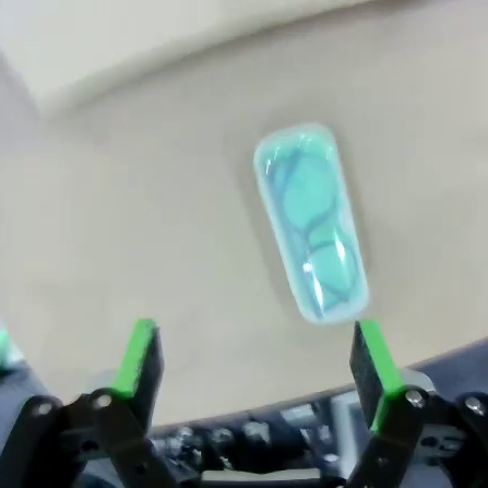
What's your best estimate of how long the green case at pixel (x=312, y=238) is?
164 millimetres
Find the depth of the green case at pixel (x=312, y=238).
304 millimetres
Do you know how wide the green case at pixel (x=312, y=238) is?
63 millimetres
